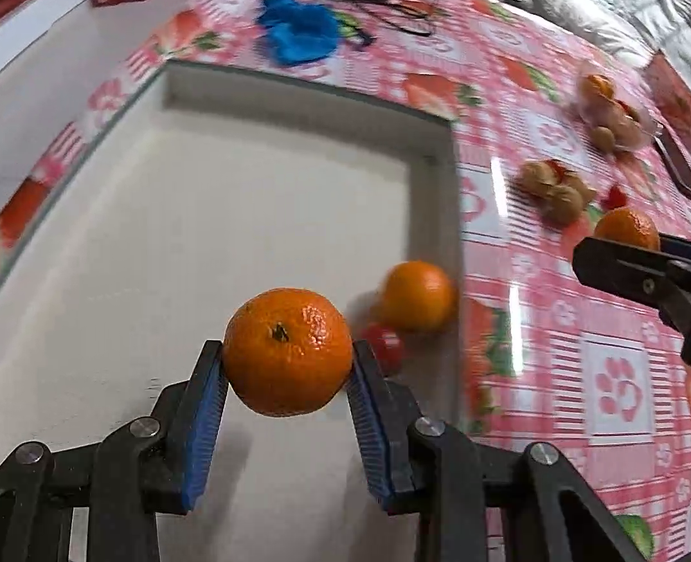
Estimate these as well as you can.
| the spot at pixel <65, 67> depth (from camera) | 106.4 centimeters. |
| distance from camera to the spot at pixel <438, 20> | 42.7 centimeters. |
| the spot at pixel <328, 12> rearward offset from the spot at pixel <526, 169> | 5.2 centimeters. |
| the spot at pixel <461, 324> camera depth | 16.4 centimeters. |
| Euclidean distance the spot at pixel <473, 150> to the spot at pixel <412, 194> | 8.5 centimeters. |
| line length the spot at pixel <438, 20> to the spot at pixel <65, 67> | 143.3 centimeters. |
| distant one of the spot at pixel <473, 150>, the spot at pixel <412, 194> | The spot at pixel <473, 150>. |
